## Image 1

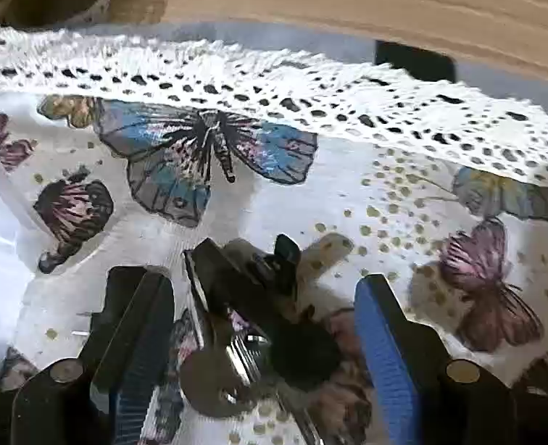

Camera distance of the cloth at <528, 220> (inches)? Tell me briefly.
6.6 in.
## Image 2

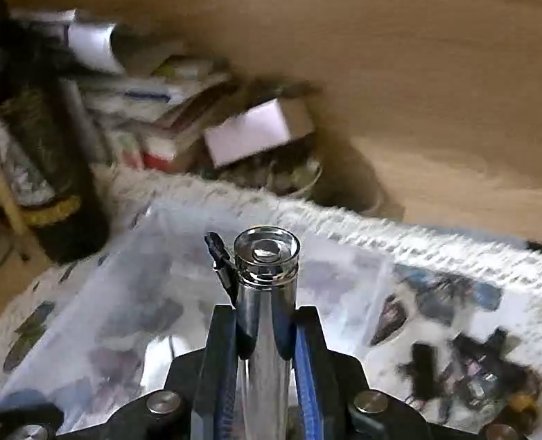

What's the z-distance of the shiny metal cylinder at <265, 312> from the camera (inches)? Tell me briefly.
Estimated at 4.4 in.
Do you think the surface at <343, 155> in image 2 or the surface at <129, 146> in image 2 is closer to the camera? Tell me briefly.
The surface at <129, 146> in image 2 is nearer the lens.
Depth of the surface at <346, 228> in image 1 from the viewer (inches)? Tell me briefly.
About 6.4 in from the camera.
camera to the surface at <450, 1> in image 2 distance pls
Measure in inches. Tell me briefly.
It's about 10.9 in away.
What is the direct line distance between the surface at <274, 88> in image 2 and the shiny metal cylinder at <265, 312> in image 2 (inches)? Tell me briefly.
About 10.6 in apart.
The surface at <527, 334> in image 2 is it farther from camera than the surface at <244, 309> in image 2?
Yes.
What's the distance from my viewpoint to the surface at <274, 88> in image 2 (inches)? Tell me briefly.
Depth: 13.6 in.
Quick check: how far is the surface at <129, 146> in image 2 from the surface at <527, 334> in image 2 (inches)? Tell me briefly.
~13.7 in
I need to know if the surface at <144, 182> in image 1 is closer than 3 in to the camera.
No.
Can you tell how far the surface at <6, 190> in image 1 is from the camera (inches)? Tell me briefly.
I'd say 4.5 in.
